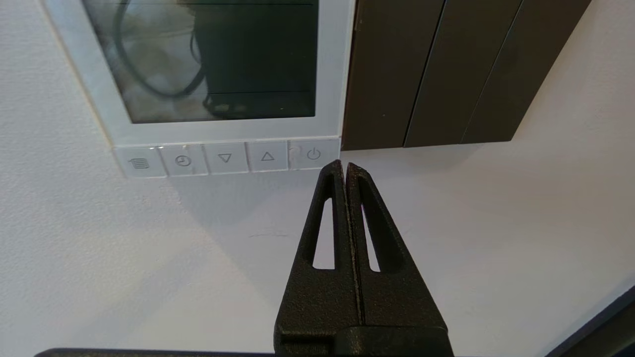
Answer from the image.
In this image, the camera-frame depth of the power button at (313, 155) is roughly 12 centimeters.
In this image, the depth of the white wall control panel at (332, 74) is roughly 10 centimeters.
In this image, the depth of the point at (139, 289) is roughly 20 centimeters.
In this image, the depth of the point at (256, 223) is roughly 17 centimeters.
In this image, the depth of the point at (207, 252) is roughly 18 centimeters.
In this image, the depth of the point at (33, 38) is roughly 10 centimeters.
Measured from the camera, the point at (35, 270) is 17 centimeters away.
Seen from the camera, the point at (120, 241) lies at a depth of 17 centimeters.
